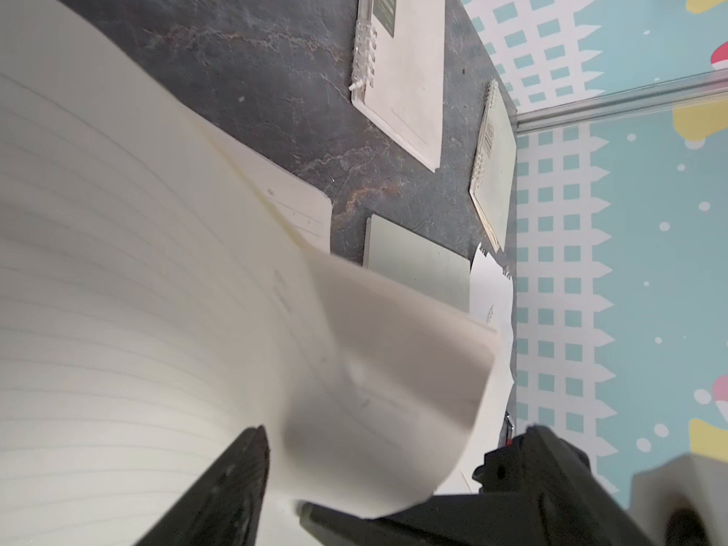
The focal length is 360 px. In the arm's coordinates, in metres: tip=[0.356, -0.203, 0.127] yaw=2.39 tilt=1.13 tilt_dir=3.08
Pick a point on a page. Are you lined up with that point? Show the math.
Page: at (99, 320)
Where the gripper would land if it went straight down: (167, 396)
Gap right in the picture ≈ -0.027 m
Gap up in the picture ≈ 0.031 m
Picture right, in the arm's axes = (cos(yaw), sin(yaw)) = (cos(2.39), sin(2.39)) = (-0.731, 0.683)
Picture up, in the arm's axes = (-sin(yaw), cos(yaw)) = (-0.683, -0.731)
Move = gap right · picture right + gap up · picture up = -0.027 · (-0.731, 0.683) + 0.031 · (-0.683, -0.731) = (-0.001, -0.041) m
Goal = tip + move = (0.356, -0.203) + (-0.001, -0.041) = (0.355, -0.244) m
Distance to move = √((-0.001)² + (-0.041)²) = 0.041 m
Lined up (within 0.02 m)? 0.041 ≥ 0.02, so no
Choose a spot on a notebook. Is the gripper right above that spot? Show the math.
Notebook: at (400, 24)
Where the gripper would land if it went straight down: (167, 396)
Gap right in the picture ≈ 0.162 m
Gap up in the picture ≈ 0.261 m
Picture right, in the arm's axes = (cos(yaw), sin(yaw)) = (cos(2.39), sin(2.39)) = (-0.731, 0.683)
Picture up, in the arm's axes = (-sin(yaw), cos(yaw)) = (-0.683, -0.731)
Move = gap right · picture right + gap up · picture up = 0.162 · (-0.731, 0.683) + 0.261 · (-0.683, -0.731) = (-0.297, -0.080) m
Goal = tip + move = (0.356, -0.203) + (-0.297, -0.080) = (0.059, -0.283) m
Distance to move = √((-0.297)² + (-0.080)²) = 0.308 m
Lined up (within 0.02 m)? 0.308 ≥ 0.02, so no
